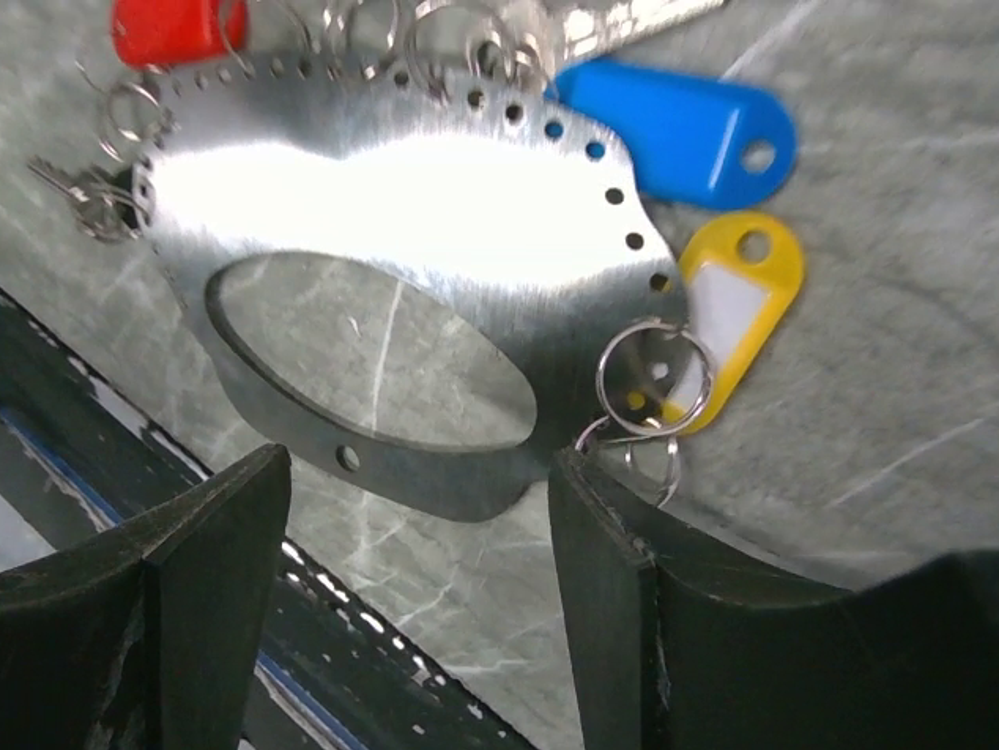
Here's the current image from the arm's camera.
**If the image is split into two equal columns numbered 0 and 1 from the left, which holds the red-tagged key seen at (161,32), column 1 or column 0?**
Column 0

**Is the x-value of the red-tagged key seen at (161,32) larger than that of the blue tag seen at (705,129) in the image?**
No

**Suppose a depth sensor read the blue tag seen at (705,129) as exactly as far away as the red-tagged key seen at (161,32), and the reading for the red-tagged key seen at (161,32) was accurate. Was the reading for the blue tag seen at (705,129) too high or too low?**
Too high

